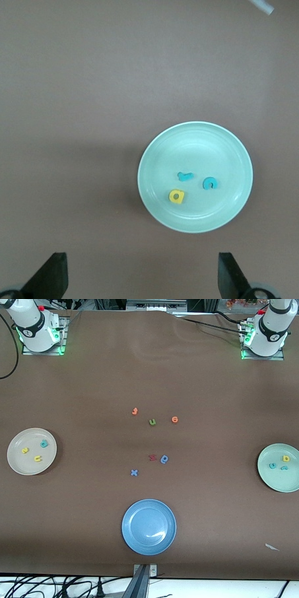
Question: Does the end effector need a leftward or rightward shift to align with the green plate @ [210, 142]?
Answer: right

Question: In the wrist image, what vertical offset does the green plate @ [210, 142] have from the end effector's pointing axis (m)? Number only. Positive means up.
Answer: 0.070

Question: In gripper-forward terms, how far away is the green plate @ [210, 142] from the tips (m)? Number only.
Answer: 0.288

